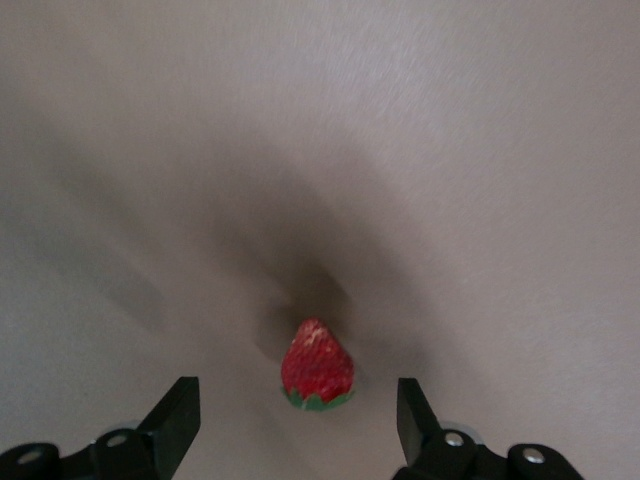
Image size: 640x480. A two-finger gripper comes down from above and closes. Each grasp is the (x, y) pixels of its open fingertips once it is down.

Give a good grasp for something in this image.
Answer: [[259, 349], [378, 355]]

